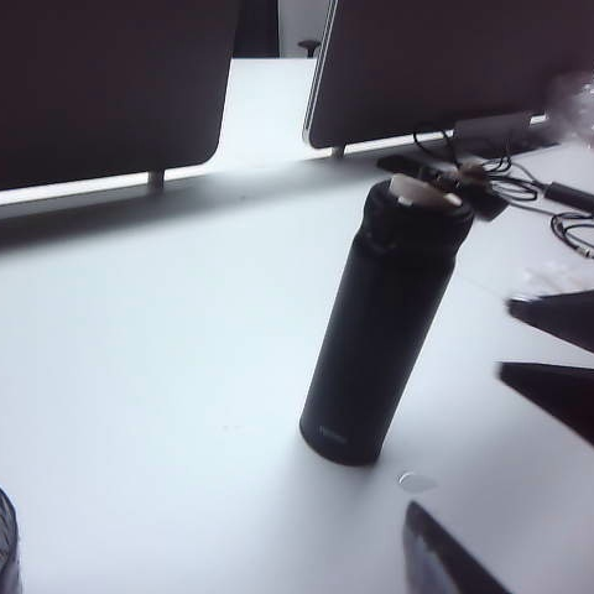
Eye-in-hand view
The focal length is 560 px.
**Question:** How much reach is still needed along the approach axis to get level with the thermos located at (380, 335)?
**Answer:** 0.243 meters ahead.

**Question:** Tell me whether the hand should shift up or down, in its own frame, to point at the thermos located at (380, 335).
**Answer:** The gripper should go down.

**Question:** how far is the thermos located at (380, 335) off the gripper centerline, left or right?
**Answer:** Probably 0.101 meters right.

